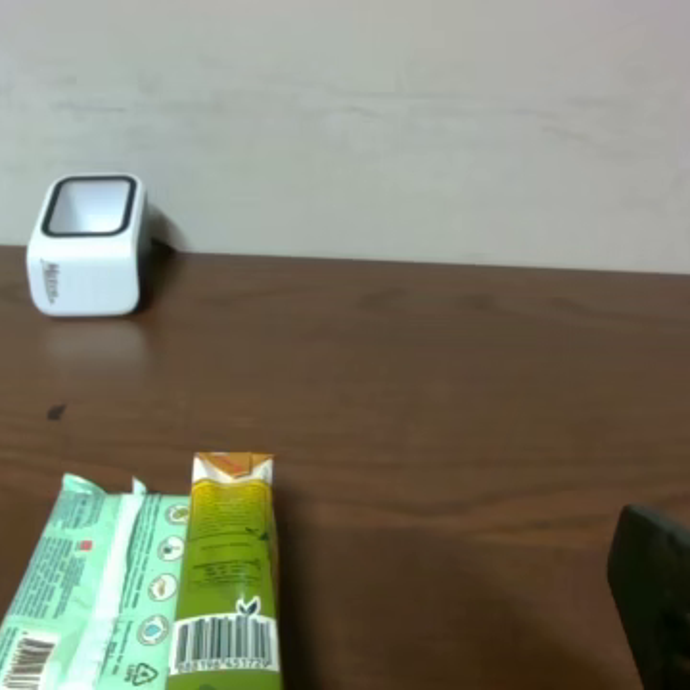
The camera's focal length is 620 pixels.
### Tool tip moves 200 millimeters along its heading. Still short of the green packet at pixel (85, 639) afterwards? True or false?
false

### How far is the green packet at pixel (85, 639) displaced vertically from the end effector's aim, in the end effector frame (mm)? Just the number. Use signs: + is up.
-135

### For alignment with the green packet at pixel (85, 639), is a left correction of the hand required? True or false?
true

